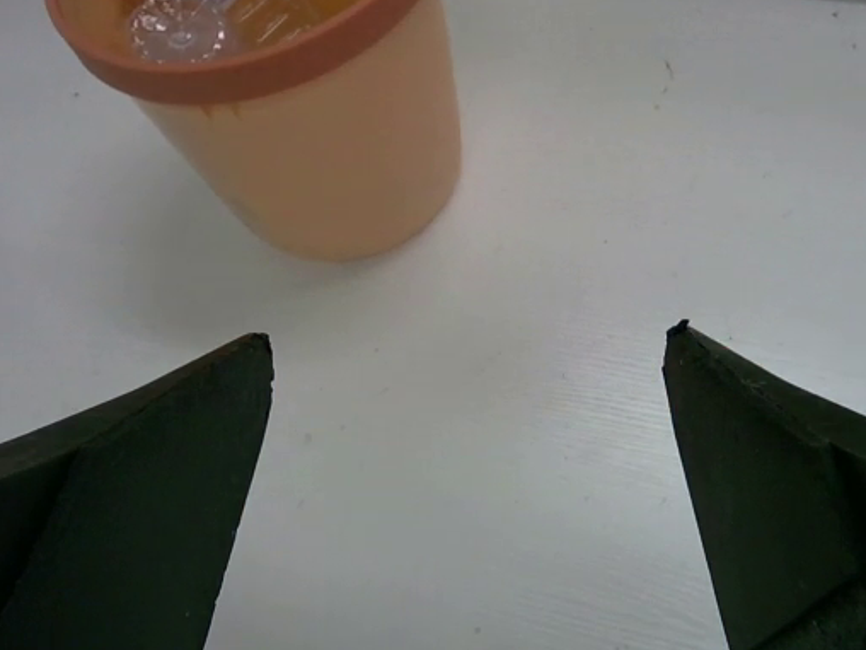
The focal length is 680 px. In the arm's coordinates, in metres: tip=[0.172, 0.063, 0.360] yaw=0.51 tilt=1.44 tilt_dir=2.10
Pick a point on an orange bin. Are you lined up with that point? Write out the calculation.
Orange bin: pixel (326, 132)
Going straight down, the gripper lands at: (544, 566)
Offset right in the picture ≈ -0.110 m
Offset up in the picture ≈ 0.214 m
Picture right, in the arm's axes = (cos(yaw), sin(yaw)) = (cos(0.51), sin(0.51)) = (0.873, 0.488)
Picture up, in the arm's axes = (-sin(yaw), cos(yaw)) = (-0.488, 0.873)
Move = offset right * picture right + offset up * picture up = -0.110 * (0.873, 0.488) + 0.214 * (-0.488, 0.873) = (-0.200, 0.133) m
Target = tip + move = (0.172, 0.063) + (-0.200, 0.133) = (-0.028, 0.196) m
Length of the move = sqrt((-0.200)^2 + 0.133^2) = 0.240 m
Lined up (within 0.02 m)? 0.240 >= 0.02, so no
